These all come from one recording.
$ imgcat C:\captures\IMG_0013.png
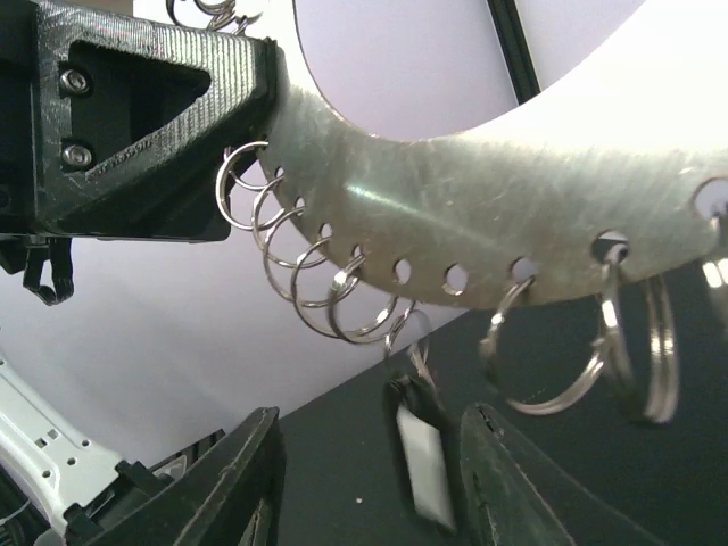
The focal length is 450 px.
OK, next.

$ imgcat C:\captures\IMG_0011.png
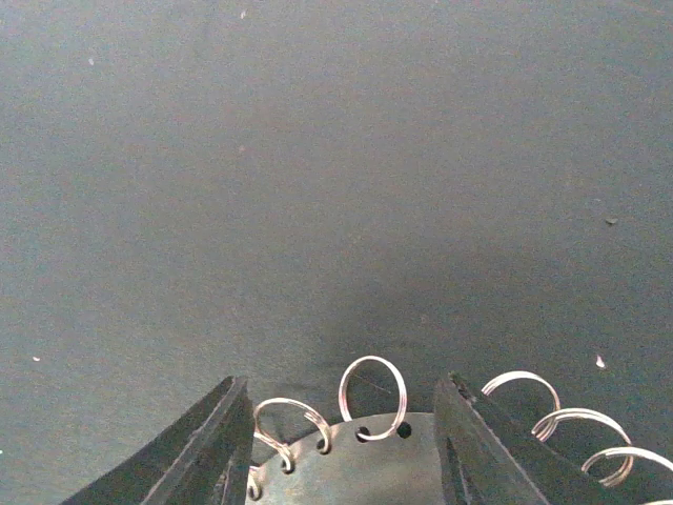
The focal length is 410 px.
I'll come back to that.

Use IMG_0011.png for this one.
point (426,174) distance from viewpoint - 14.4 cm
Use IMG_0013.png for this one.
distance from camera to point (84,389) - 65.6 cm
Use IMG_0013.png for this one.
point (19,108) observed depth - 13.0 cm
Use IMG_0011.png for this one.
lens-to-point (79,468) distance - 13.4 cm
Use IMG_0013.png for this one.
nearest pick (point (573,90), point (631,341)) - point (573,90)
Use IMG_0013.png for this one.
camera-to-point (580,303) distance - 63.5 cm
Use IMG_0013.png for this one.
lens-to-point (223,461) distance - 6.7 cm
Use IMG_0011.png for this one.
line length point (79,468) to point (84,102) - 16.8 cm
